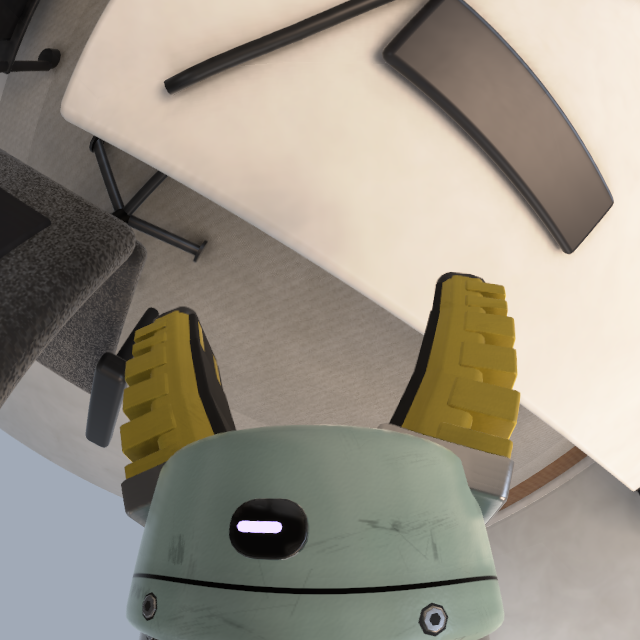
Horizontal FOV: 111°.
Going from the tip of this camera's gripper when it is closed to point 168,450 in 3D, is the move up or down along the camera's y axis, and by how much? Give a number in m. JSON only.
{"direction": "down", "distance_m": 0.024}

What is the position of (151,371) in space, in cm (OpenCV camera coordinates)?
(-5.0, 1.5, 8.8)

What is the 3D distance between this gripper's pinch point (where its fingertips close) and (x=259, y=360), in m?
1.121

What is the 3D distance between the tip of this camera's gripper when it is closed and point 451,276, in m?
0.052

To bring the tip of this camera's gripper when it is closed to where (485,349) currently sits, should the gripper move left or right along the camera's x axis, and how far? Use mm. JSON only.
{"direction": "right", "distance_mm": 42}

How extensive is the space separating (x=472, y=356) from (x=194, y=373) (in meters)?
0.074

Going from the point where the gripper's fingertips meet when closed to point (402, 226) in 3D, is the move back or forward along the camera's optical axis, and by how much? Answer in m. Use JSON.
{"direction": "forward", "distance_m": 0.065}

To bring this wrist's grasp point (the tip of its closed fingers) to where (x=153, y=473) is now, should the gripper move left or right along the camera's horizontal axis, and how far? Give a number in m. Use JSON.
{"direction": "left", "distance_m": 0.033}

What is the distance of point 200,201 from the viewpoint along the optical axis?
86.2 centimetres

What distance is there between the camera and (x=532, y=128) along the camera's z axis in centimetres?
13.4

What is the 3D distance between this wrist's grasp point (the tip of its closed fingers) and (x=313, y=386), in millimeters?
1199

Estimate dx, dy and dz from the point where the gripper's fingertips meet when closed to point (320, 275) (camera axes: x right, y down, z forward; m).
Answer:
(0.003, -0.142, 0.890)

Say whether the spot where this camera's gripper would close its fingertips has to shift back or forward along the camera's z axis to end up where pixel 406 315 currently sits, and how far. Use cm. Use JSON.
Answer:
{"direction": "forward", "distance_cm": 10.3}

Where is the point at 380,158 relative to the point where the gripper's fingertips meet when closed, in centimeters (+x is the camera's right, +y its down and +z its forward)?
(3.4, -9.2, 4.3)

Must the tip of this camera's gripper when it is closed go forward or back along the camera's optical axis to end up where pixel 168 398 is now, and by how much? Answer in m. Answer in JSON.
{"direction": "back", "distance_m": 0.041}

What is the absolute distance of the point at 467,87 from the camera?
0.125m

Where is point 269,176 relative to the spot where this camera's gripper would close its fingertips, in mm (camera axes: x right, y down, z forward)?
(-26, -83, 48)

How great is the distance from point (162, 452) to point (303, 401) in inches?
51.79

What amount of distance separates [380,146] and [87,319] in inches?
22.00

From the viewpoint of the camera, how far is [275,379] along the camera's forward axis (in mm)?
1265
